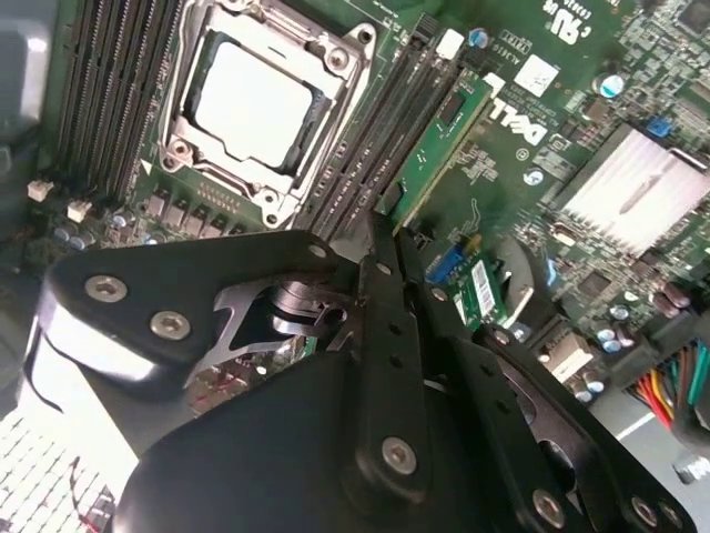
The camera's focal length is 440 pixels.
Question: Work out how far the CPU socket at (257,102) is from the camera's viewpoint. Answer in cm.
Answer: 18.6

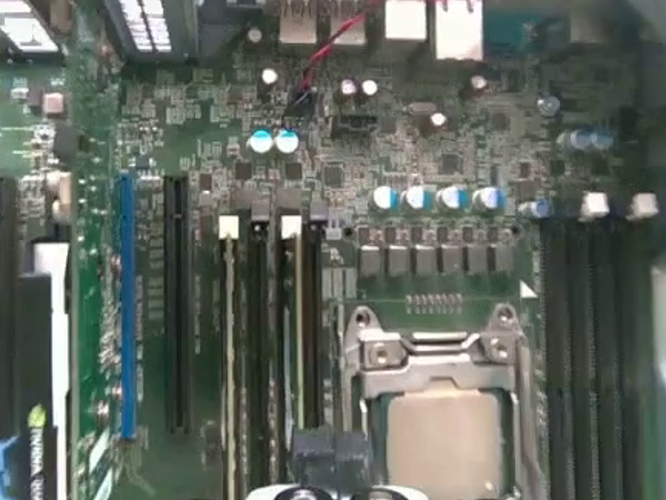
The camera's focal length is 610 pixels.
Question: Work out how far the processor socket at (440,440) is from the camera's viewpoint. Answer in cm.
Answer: 22.9

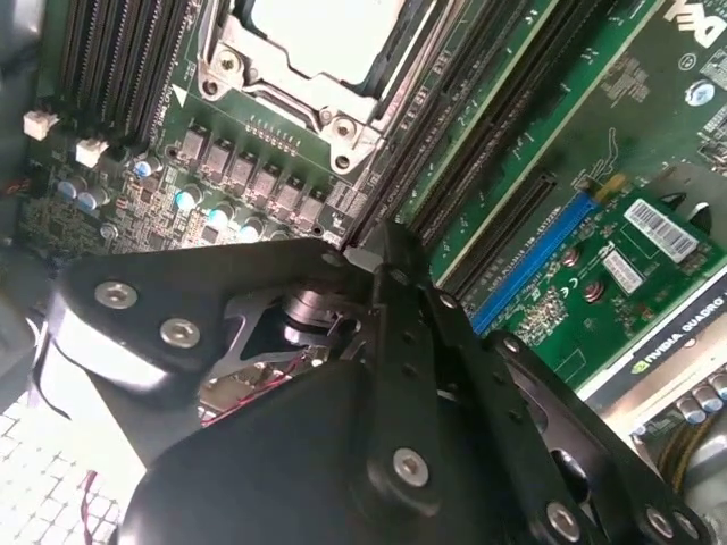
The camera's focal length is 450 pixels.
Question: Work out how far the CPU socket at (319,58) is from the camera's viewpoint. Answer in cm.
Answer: 15.2

